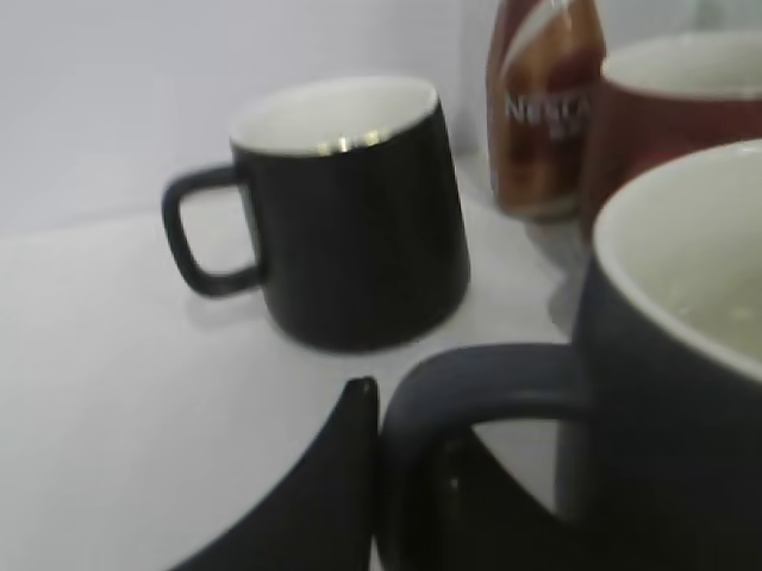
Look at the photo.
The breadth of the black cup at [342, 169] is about 11.2cm.
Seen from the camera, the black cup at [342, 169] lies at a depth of 19.2cm.
